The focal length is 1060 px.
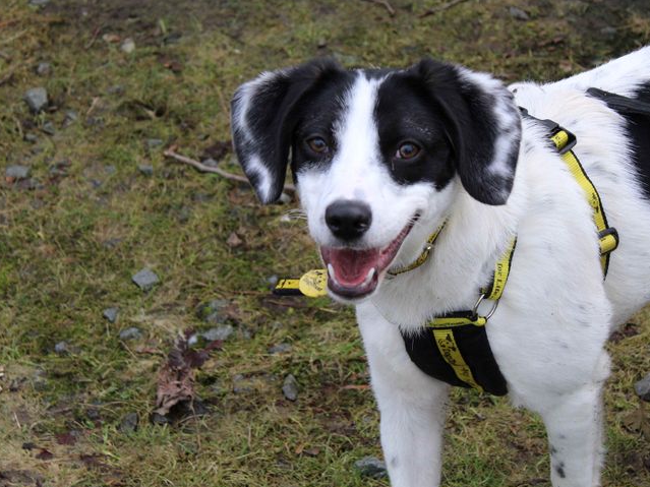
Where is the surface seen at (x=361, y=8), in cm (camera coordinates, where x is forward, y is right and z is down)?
(584, 20, -130)

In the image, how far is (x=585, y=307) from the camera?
2.76 metres

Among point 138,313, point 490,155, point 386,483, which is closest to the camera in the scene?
point 490,155

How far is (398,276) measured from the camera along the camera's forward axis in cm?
272

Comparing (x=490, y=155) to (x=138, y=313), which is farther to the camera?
(x=138, y=313)

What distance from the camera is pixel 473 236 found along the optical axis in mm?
2662

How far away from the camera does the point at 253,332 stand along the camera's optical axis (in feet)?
13.8

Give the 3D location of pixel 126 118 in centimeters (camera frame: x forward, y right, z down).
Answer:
(530, -100, -63)

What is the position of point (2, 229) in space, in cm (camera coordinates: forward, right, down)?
(471, -144, -6)

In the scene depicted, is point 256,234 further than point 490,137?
Yes

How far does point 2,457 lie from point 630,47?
12.0 feet

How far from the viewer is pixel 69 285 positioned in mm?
4425

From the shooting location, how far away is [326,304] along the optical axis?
429cm

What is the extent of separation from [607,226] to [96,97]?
3306 millimetres

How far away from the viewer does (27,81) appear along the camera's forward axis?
5.51 meters

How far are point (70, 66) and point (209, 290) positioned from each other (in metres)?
1.89

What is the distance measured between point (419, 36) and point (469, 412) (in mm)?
2478

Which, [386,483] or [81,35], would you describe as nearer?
[386,483]

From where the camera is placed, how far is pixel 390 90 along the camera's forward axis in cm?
258

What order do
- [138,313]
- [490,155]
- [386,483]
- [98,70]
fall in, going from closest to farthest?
[490,155]
[386,483]
[138,313]
[98,70]

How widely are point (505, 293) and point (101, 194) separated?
2.70 m

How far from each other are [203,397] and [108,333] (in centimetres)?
53

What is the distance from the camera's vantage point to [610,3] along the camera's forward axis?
5.73m
